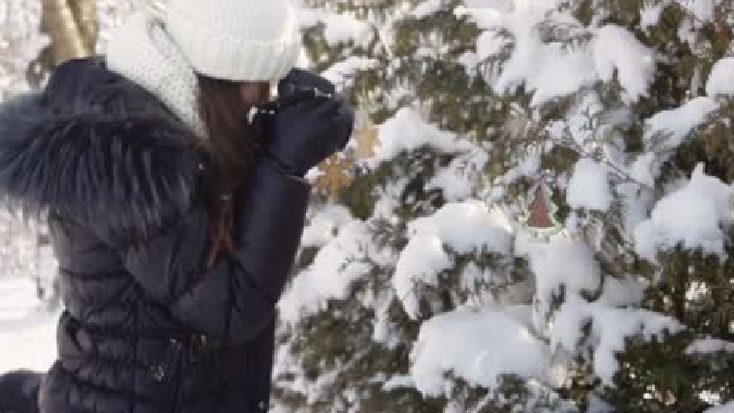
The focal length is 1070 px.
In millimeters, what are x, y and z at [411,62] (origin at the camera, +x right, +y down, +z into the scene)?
(160, -513, 3806)

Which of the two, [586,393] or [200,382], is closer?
[200,382]

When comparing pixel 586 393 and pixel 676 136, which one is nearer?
pixel 676 136

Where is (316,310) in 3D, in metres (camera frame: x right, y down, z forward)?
(-0.20, 0.41, 4.19)

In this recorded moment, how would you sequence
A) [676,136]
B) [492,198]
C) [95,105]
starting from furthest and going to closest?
1. [492,198]
2. [676,136]
3. [95,105]

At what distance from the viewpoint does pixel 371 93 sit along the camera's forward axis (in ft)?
13.1

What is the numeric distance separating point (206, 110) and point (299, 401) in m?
2.86

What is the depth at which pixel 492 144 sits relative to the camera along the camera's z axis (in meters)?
3.74

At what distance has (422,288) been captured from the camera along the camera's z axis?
11.0 feet

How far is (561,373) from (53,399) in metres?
1.62

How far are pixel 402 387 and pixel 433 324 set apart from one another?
0.47 metres

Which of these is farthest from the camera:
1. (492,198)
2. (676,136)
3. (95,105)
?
(492,198)

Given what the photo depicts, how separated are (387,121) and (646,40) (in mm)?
1095

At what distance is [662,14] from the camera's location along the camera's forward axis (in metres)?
2.89

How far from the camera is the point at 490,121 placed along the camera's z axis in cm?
376

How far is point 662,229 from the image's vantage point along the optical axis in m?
2.66

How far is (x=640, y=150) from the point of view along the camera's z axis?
9.84ft

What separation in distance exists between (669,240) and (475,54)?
126 cm

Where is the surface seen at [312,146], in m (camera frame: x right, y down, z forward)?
(-0.10, -0.11, 2.03)

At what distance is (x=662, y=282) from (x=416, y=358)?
848mm

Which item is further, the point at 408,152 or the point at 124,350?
the point at 408,152

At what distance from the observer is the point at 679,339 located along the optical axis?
298cm

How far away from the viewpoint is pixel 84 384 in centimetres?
212
